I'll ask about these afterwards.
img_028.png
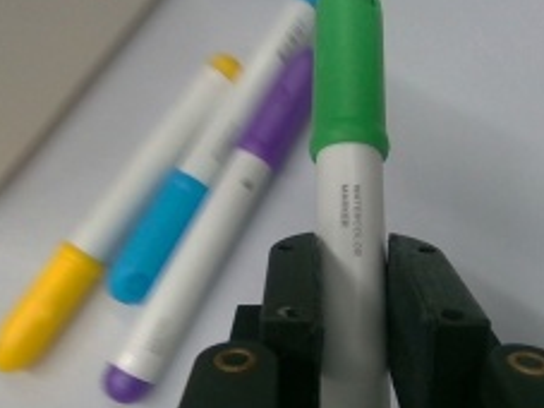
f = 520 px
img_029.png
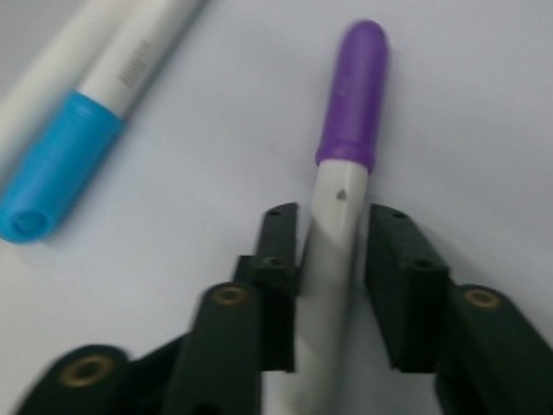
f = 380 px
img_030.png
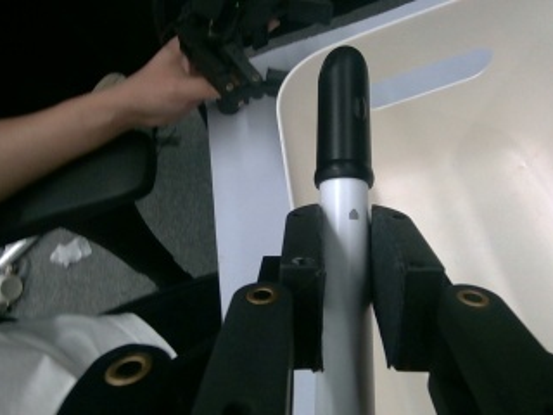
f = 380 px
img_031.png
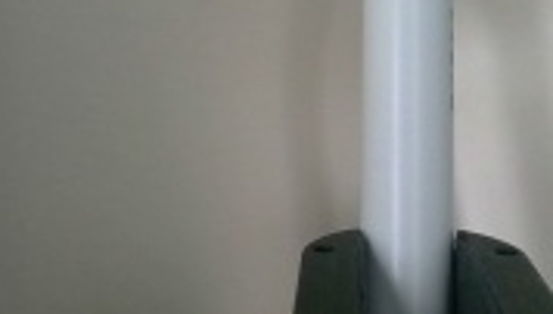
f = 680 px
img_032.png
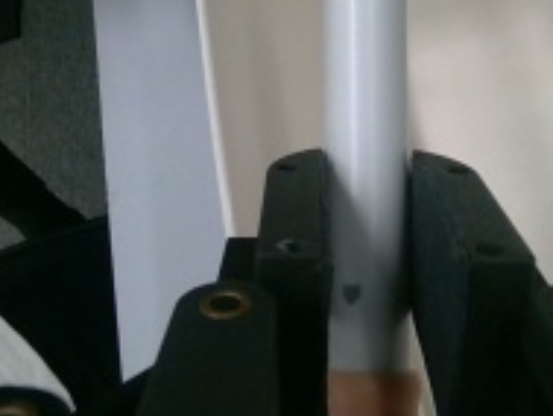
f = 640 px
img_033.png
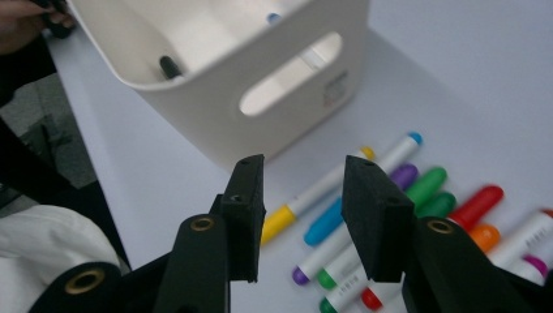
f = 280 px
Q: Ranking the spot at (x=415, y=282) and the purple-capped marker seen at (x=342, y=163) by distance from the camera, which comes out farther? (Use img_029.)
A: the purple-capped marker seen at (x=342, y=163)
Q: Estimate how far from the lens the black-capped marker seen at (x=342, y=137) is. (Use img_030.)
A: 10.1 cm
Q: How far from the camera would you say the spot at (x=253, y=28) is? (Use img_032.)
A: 17.3 cm
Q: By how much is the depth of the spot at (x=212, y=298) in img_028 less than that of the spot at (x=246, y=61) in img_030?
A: 13.0 cm
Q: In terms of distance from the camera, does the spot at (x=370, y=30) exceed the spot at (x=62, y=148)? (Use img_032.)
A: no
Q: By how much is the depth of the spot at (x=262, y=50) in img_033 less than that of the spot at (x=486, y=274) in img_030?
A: 10.1 cm
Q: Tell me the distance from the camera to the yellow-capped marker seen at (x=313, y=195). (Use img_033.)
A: 24.4 cm
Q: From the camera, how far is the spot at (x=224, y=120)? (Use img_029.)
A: 12.6 cm
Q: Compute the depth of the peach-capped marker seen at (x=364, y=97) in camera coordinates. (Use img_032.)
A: 9.5 cm
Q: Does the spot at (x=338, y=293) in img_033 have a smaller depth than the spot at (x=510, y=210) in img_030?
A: yes
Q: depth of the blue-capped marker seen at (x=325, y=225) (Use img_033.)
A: 23.1 cm
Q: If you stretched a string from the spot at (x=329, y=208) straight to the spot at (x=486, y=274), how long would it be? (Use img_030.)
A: 21.5 cm
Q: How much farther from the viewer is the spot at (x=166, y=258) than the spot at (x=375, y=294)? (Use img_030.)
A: 49.4 cm
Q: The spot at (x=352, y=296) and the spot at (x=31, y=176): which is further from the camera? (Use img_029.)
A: the spot at (x=31, y=176)
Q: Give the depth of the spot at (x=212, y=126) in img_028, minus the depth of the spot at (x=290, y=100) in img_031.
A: 4.1 cm
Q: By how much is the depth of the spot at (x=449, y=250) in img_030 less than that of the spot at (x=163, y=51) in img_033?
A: 8.4 cm
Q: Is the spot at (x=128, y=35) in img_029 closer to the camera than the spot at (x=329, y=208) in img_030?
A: no
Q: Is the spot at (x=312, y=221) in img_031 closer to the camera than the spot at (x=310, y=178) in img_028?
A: yes
